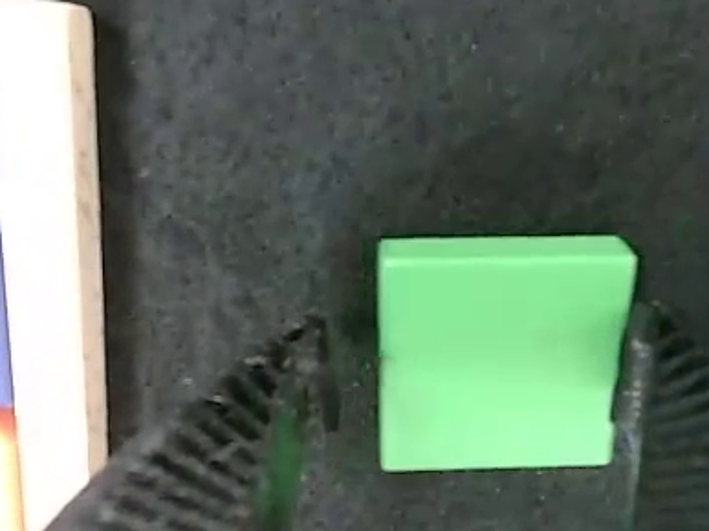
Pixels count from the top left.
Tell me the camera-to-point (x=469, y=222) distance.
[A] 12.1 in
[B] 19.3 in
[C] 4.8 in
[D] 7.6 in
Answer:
C
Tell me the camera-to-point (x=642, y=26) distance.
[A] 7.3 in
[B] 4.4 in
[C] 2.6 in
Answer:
B
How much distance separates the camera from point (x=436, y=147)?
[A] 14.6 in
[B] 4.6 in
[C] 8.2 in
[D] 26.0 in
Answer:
B
